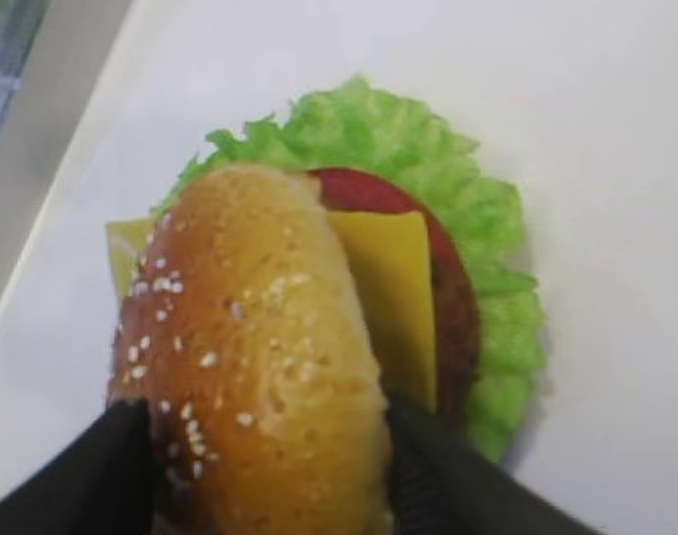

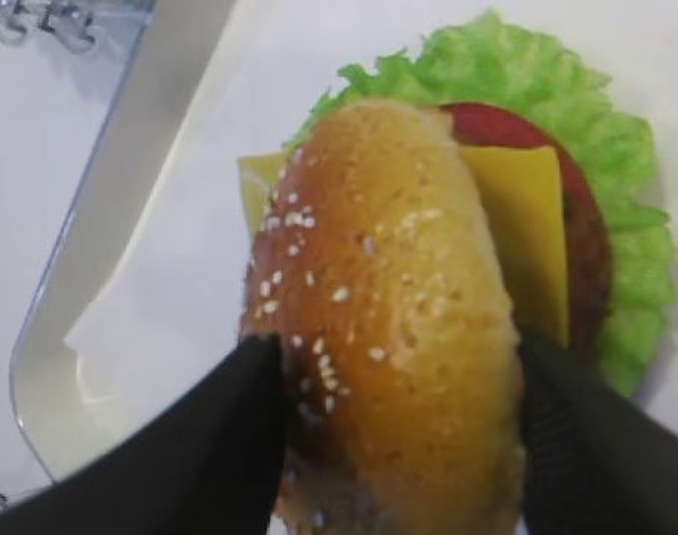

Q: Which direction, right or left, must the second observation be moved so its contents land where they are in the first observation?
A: Left
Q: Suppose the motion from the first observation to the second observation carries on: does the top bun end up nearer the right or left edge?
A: Right
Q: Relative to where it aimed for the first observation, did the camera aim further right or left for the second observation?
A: Left
